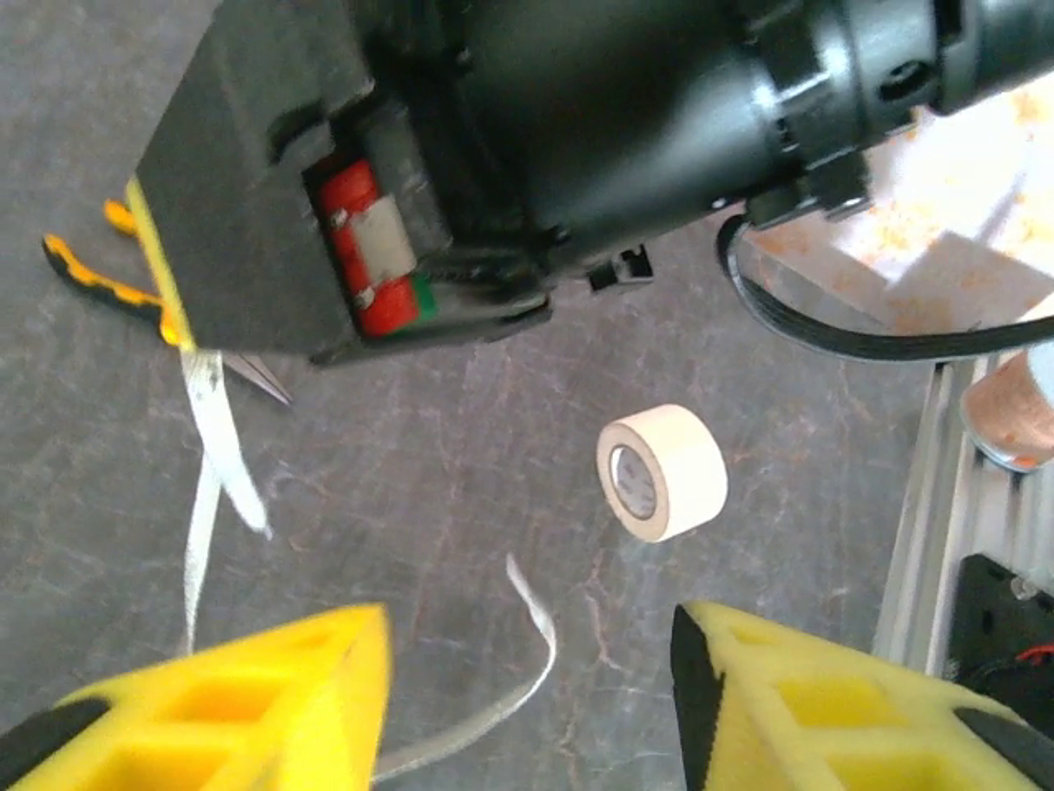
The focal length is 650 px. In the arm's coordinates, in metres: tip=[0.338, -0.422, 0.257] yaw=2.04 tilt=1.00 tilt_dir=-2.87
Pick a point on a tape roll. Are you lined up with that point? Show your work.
Tape roll: at (662, 473)
Where the gripper would land if lowered straight down: (385, 726)
Offset right in the image ≈ 0.118 m
Offset up in the image ≈ 0.108 m
Image right, in the arm's axes = (cos(yaw), sin(yaw)) = (cos(2.04), sin(2.04)) = (-0.452, 0.892)
Image up, in the arm's axes = (-sin(yaw), cos(yaw)) = (-0.892, -0.452)
Move = offset right × image right + offset up × image up = 0.118 × (-0.452, 0.892) + 0.108 × (-0.892, -0.452) = (-0.150, 0.056) m
Goal = tip + move = (0.338, -0.422) + (-0.150, 0.056) = (0.188, -0.366) m
Distance to move = √((-0.150)² + 0.056²) = 0.160 m
Lined up (within 0.02 m)? 0.160 ≥ 0.02, so no
